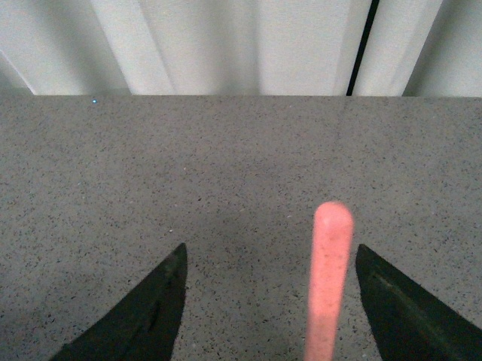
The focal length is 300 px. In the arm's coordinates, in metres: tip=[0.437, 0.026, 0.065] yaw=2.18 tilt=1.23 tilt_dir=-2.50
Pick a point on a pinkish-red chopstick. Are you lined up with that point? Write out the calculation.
Pinkish-red chopstick: pixel (328, 281)
Going straight down, the gripper lands at: (271, 353)
Offset right in the picture ~ 0.013 m
Offset up in the picture ~ -0.024 m, ignoring height (the point only appears above the landing spot because of the viewpoint)
Picture right, in the arm's axes = (cos(yaw), sin(yaw)) = (cos(2.18), sin(2.18)) = (-0.572, 0.820)
Picture up, in the arm's axes = (-sin(yaw), cos(yaw)) = (-0.820, -0.572)
Move = offset right * picture right + offset up * picture up = 0.013 * (-0.572, 0.820) + (-0.024) * (-0.820, -0.572) = (0.012, 0.024) m
Target = tip + move = (0.437, 0.026) + (0.012, 0.024) = (0.449, 0.050) m
Distance to move = sqrt(0.012**2 + 0.024**2) = 0.027 m
Lined up (within 0.02 m)? 0.027 >= 0.02, so no
